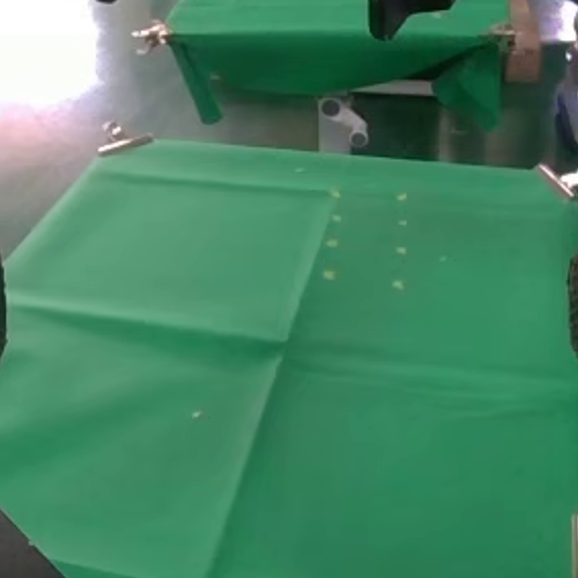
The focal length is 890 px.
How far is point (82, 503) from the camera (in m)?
0.649
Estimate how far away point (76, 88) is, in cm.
264.0
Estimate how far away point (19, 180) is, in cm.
222.1
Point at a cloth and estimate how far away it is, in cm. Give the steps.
Location: (266, 23)
Edge pixels: (170, 28), (491, 33)
Apparent span = √((491 - 170)² + (33 - 28)²) = 321 px
Real span ≈ 49.7 cm
Depth = focal length · real span / apparent span = 890 · 49.7 / 321 = 137.8 cm
